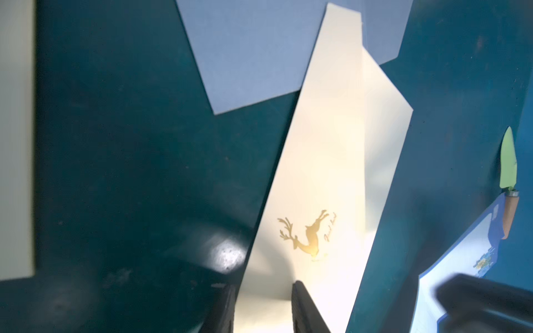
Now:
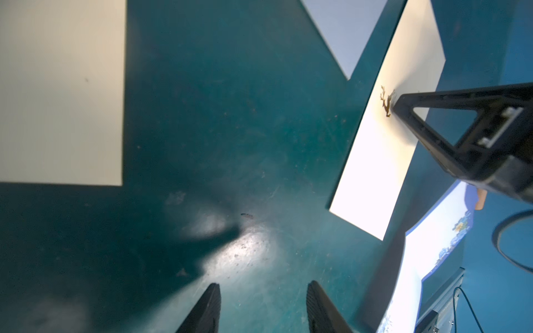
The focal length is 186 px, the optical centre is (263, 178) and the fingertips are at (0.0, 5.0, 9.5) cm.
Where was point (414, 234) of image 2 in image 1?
[429, 276]
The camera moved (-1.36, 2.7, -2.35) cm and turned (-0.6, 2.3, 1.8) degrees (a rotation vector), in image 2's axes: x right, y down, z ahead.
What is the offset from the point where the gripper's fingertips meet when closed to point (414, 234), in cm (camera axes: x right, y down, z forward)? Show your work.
Match in image 1: (429, 276)
Lens distortion: small
Without the rotation = (429, 276) rotated by (0.6, -2.3, -1.8) degrees = (418, 265)
Shift in y = 265 - 234 = 31 px
Pixels from centre = 265 - 178 = 87 px
Depth = (focal length · move down - pixels from centre · move ahead) / shift = (186 · 2.7 - 87 · (-2.35)) / 31 = (502.2 - (-204.45)) / 31 = 706.65 / 31 = 22.8 cm
Right of the camera ≈ 18.6 cm
Down from the camera ≈ 6.4 cm
From the fingertips = (right, down, depth) - fingertips = (18.6, 6.4, 22.8) - (0.0, 5.0, 9.5) = (18.6, 1.4, 13.3) cm
Between the fingers? no
